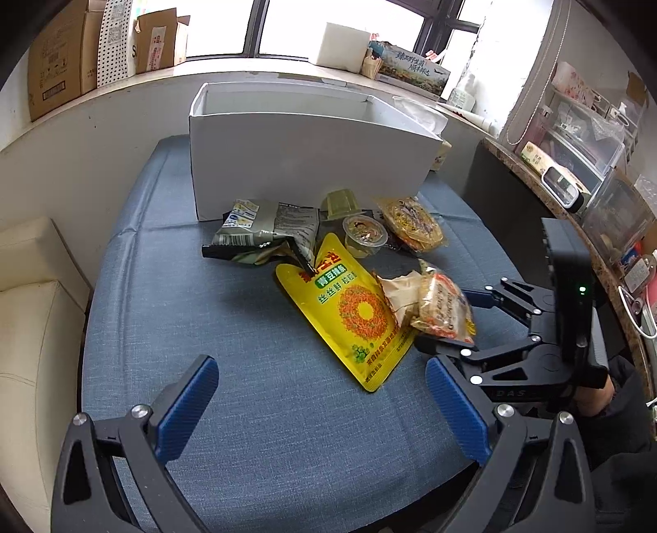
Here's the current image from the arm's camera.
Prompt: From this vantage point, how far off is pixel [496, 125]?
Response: 55.6 cm

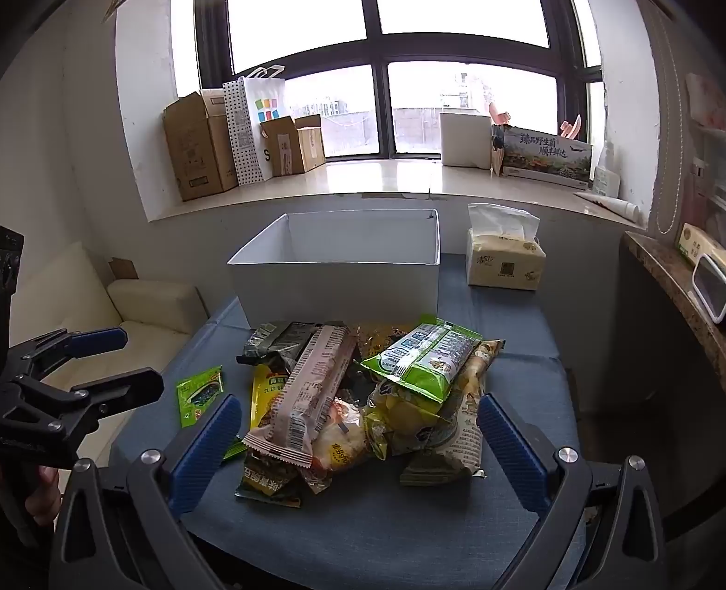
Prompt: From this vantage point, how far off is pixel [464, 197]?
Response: 52.4 cm

